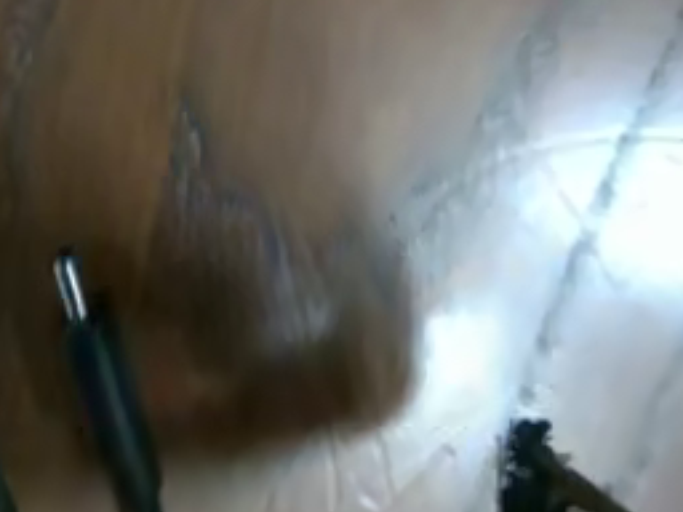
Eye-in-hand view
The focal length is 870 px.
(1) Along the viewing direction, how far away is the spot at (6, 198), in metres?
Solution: Approximately 0.097m.
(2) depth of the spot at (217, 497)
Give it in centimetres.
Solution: Approximately 11.4cm.
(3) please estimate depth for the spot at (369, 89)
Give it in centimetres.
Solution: Approximately 10.4cm.
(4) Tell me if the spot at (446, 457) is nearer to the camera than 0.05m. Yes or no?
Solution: No.
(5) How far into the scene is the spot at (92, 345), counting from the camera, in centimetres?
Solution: Approximately 10.4cm.
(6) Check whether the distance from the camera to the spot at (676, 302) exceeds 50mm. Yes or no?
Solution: Yes.
